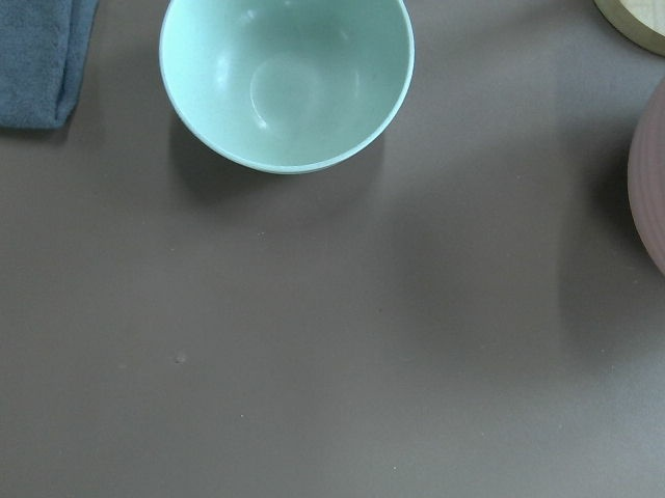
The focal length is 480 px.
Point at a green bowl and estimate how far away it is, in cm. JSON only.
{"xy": [287, 85], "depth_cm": 30.2}
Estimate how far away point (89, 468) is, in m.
0.282
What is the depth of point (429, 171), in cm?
30.6
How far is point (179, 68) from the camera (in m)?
0.259
